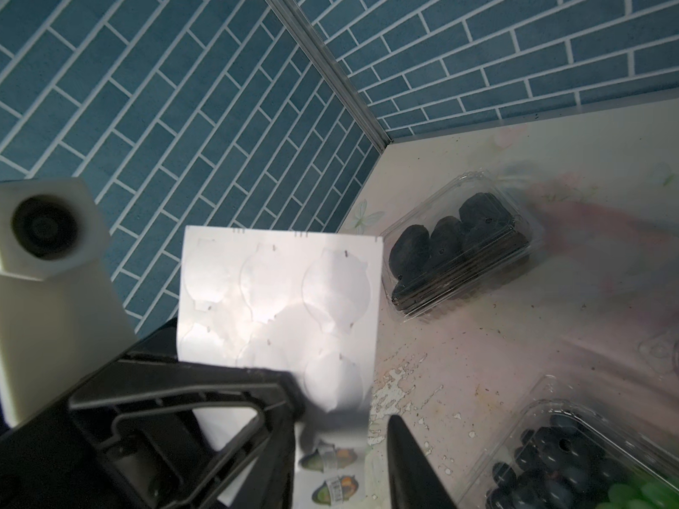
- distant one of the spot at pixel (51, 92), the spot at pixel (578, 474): spot at pixel (51, 92)
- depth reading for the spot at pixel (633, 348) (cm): 28.6
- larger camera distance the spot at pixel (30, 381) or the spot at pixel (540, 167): spot at pixel (540, 167)
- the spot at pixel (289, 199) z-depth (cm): 70.0
